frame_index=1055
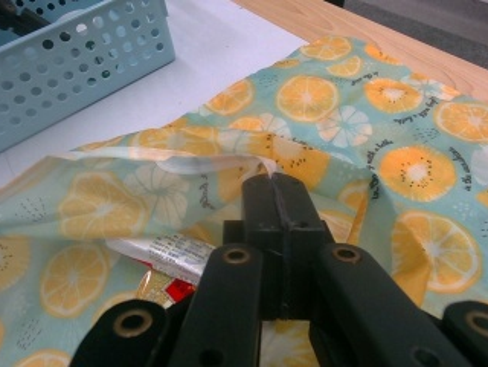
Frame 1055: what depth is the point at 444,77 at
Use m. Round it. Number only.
0.31
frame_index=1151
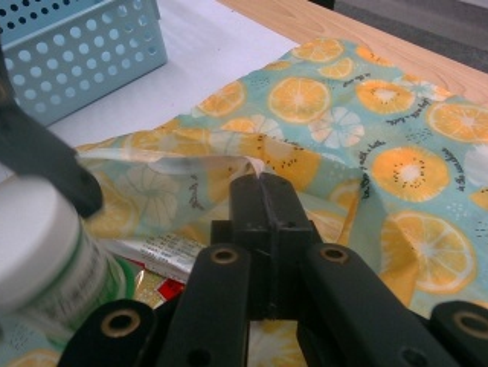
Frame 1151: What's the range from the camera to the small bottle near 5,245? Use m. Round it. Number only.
0.09
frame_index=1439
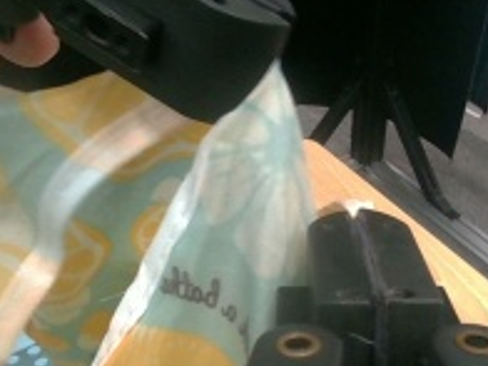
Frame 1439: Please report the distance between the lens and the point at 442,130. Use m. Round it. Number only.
1.53
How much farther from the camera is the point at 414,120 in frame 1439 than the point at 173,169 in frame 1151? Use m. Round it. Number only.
1.43
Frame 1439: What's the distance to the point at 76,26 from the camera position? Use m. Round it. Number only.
0.10
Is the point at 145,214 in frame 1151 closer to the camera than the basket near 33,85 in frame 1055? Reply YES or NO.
YES.
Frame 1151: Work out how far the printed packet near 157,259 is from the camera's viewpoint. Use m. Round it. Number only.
0.17
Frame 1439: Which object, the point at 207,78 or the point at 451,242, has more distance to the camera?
point at 451,242
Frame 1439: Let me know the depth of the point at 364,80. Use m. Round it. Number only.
1.58
